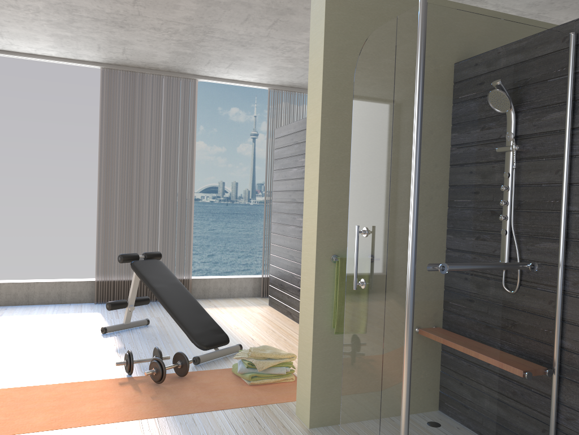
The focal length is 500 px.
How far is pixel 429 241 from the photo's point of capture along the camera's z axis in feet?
6.64

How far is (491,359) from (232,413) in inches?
61.3

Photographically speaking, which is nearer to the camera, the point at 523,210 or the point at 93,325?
the point at 523,210

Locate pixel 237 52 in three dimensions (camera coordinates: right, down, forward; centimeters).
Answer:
(-53, -168, 512)

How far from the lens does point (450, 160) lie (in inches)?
80.6

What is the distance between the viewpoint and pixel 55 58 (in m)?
5.53

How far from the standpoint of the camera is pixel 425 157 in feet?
6.57

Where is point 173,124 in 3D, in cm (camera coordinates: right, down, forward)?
(-141, -113, 607)

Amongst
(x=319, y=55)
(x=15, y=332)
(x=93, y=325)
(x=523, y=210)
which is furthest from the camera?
(x=93, y=325)

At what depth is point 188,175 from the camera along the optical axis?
6.16 meters

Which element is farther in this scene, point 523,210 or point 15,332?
point 15,332

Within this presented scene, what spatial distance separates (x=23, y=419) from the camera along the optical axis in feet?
9.12

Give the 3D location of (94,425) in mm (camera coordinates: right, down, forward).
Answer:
(-1072, 1137, 2751)

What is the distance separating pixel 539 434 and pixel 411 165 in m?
1.39

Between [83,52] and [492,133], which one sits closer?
[492,133]

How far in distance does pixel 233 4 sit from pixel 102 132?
8.80ft

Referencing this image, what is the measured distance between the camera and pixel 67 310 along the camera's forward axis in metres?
5.45

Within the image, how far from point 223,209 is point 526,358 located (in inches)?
1361

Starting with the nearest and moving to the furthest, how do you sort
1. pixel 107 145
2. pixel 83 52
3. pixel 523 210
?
pixel 523 210 → pixel 83 52 → pixel 107 145

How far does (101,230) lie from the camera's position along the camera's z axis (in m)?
5.82

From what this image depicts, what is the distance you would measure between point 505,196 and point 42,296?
5226mm

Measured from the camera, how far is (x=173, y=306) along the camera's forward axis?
4.17 metres

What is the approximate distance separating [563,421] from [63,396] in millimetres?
2798
